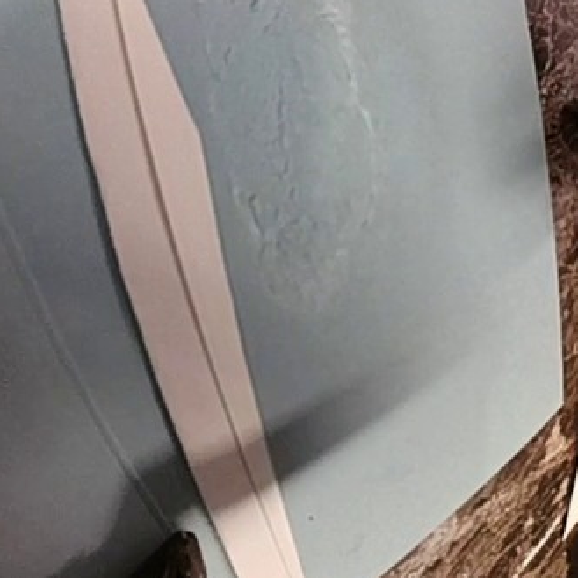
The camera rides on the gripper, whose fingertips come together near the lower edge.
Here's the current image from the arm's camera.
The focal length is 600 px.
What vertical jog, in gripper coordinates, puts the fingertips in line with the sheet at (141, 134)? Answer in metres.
0.069 m up.
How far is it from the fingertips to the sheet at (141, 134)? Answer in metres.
0.078 m.
